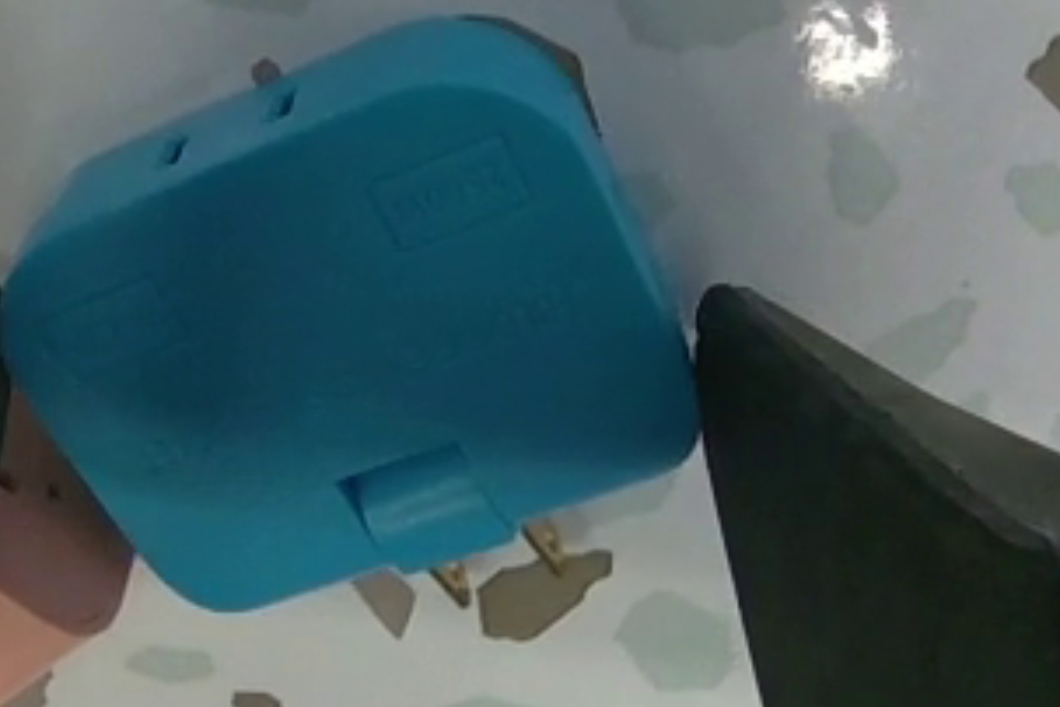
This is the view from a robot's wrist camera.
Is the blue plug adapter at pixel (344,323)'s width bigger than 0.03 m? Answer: yes
